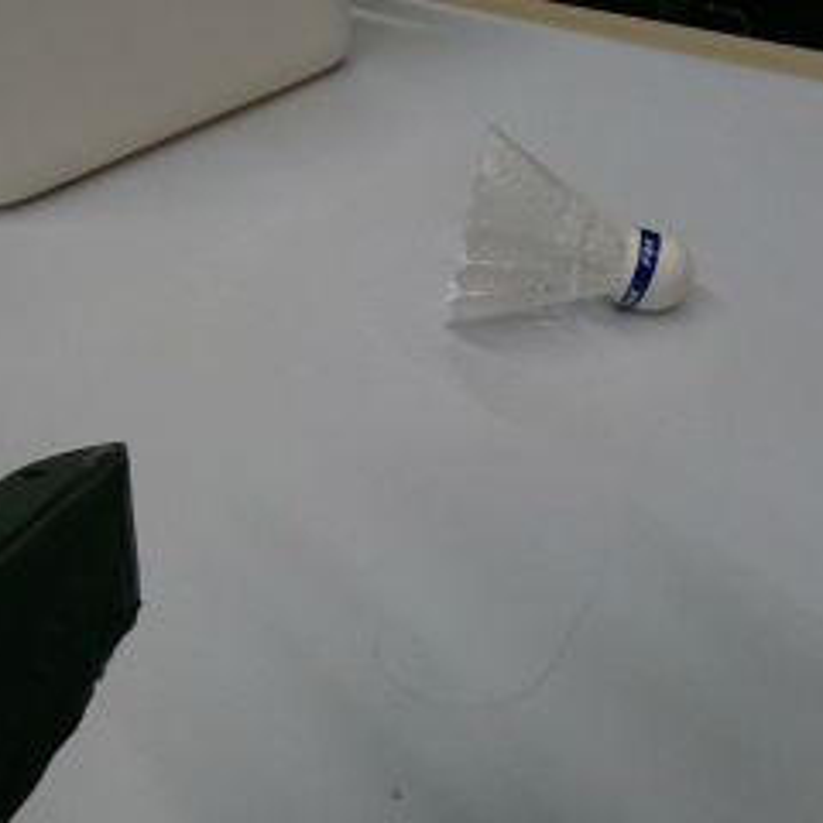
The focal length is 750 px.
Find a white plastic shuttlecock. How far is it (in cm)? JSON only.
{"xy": [550, 252], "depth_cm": 23.4}
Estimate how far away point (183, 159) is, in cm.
37.3
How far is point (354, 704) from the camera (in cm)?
16.4
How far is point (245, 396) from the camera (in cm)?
24.1
